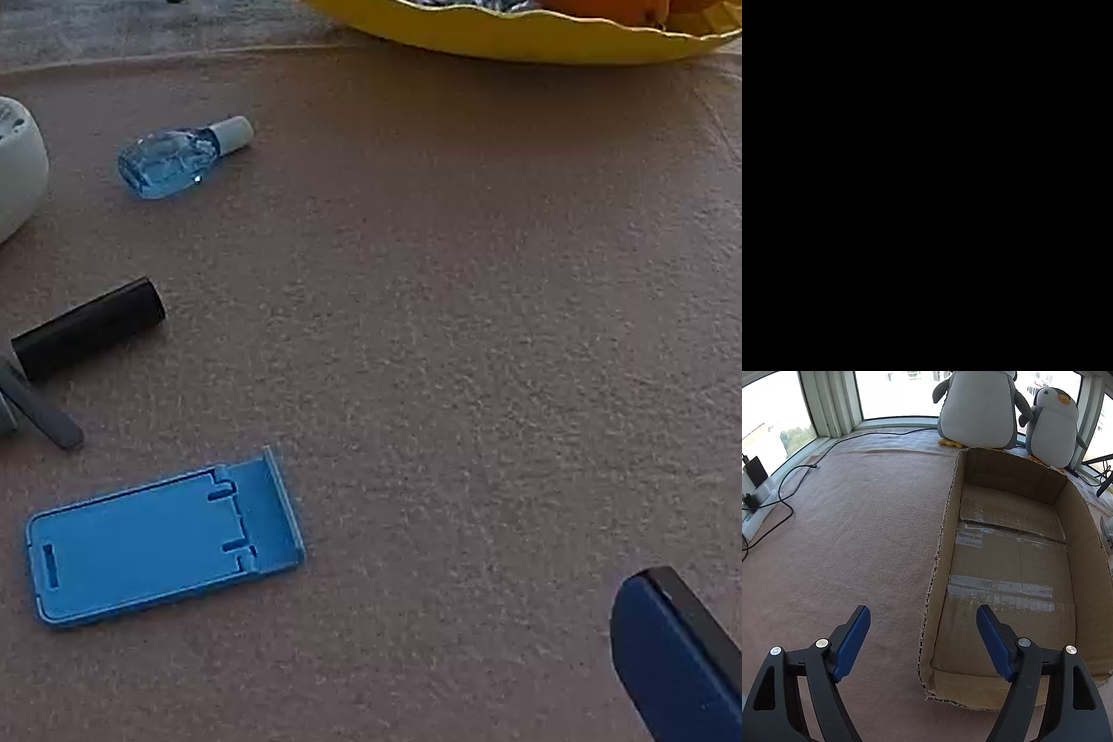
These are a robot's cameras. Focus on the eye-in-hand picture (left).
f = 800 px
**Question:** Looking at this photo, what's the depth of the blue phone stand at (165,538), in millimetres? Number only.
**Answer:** 223

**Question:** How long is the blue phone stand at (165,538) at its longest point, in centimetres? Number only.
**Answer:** 7.9

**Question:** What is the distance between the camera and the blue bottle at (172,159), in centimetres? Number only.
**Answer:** 30.6

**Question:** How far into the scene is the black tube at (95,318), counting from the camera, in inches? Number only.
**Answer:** 10.2

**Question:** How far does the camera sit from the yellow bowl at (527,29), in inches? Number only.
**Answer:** 11.6

